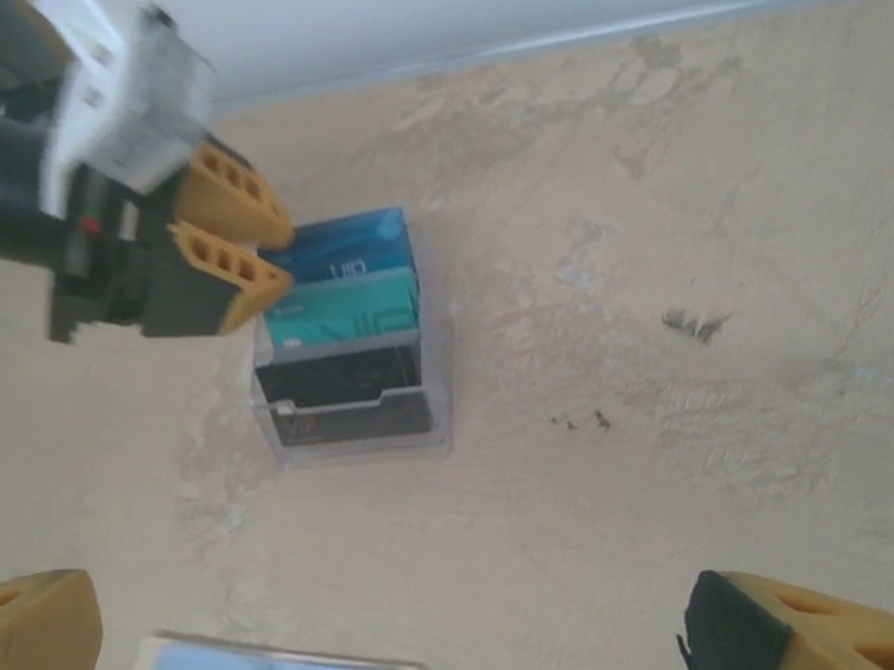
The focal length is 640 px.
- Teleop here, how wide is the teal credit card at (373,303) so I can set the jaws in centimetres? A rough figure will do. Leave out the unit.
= 3
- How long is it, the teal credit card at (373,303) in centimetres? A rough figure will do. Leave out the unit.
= 9
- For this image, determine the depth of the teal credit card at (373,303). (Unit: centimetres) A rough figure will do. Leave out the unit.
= 35
